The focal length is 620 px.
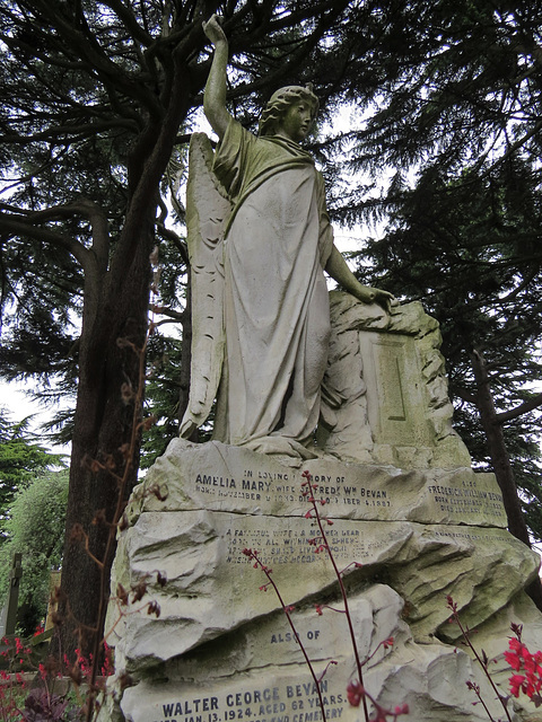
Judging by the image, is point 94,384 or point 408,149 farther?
point 408,149

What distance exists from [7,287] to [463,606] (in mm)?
7923

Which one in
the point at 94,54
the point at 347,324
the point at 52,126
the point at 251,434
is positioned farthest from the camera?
the point at 52,126

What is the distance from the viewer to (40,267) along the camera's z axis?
9477mm

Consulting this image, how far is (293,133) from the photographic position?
14.7ft

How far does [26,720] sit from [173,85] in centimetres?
656

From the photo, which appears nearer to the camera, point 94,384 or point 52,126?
point 94,384

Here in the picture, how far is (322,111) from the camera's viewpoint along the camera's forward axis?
897cm

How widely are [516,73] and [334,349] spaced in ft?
17.4

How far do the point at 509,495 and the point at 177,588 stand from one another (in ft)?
29.4

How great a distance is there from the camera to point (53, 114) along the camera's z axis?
824 cm

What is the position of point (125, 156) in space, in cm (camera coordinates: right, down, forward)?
(-213, -301, 909)

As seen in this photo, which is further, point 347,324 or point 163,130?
point 163,130

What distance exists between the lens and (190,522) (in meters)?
2.77

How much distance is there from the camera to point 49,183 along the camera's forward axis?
9.12 meters

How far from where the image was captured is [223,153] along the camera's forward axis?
4148 mm

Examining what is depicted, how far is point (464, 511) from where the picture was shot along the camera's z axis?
364cm

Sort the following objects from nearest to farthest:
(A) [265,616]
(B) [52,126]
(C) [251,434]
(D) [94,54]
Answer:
(A) [265,616] → (C) [251,434] → (D) [94,54] → (B) [52,126]

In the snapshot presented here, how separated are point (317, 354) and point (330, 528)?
1.05 metres

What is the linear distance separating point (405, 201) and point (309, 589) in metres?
7.20

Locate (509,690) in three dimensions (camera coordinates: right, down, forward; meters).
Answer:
(1.16, 1.60, 3.00)

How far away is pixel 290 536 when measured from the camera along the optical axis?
118 inches

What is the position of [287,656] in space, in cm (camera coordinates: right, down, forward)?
(7, 131, 275)
